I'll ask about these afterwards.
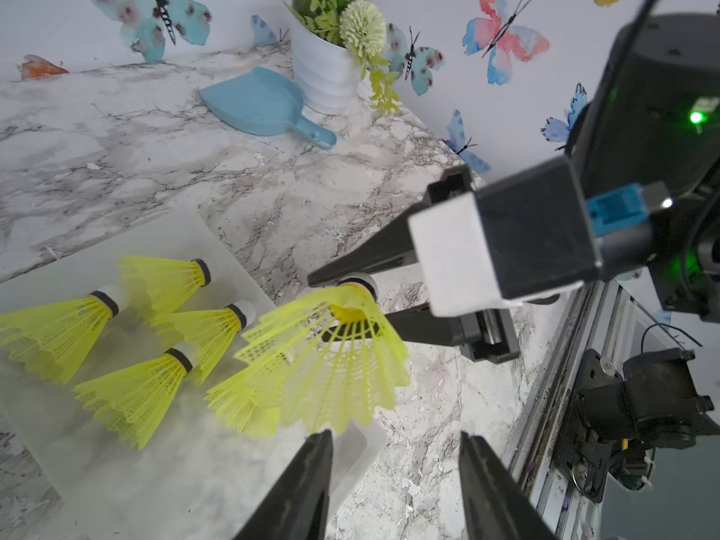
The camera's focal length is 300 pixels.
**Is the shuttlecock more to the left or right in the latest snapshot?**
left

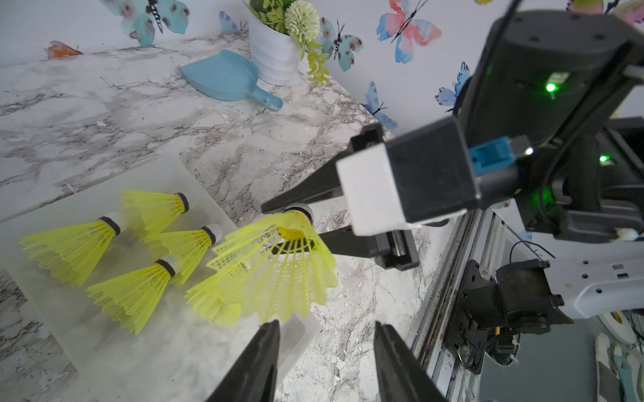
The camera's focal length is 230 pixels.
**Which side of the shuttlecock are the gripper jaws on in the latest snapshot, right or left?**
right

